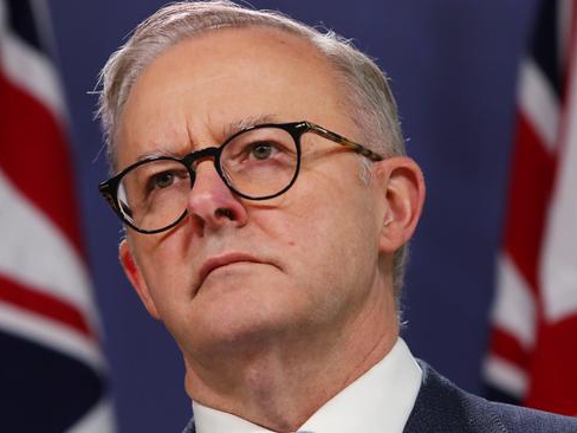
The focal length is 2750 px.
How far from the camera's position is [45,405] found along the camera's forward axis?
17.5 ft

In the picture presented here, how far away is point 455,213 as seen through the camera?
5713 mm

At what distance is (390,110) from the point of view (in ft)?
10.8

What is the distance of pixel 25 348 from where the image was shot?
17.5 ft

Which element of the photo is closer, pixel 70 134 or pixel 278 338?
pixel 278 338

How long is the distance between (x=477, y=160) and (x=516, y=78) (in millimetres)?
224

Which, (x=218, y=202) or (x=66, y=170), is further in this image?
(x=66, y=170)

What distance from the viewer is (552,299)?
17.4 feet

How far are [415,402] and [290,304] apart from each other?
0.71 feet

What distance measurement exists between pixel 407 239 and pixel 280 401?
332 mm

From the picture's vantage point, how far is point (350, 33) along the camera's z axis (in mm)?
5743

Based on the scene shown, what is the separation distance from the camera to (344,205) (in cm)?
294

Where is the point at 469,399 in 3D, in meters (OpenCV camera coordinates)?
(0.20, 0.20, 2.98)

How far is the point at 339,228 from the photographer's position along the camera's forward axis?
290 centimetres

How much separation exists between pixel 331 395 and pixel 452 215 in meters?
2.77

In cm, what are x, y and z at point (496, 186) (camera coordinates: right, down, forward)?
(44, -6, 577)

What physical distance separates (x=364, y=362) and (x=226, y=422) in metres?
0.18

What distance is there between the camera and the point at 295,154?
295 centimetres

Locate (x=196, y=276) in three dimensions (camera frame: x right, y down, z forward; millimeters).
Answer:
(-95, 62, 2859)

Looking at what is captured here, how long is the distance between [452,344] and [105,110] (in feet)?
7.68

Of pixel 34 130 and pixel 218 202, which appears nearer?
pixel 218 202
